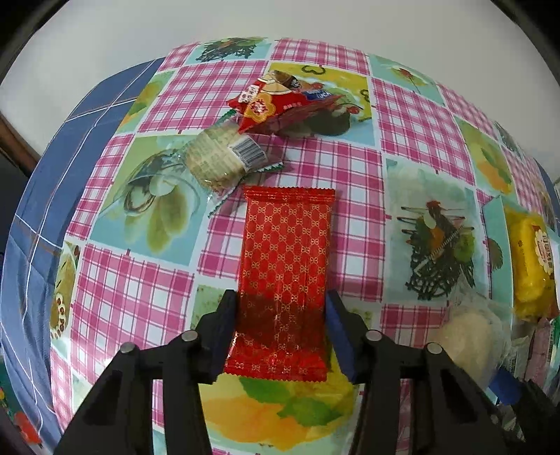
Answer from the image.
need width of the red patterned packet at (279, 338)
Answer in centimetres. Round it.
5

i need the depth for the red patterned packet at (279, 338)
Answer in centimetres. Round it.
11

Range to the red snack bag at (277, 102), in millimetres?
117

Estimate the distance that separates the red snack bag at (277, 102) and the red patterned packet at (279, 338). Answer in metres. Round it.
0.14

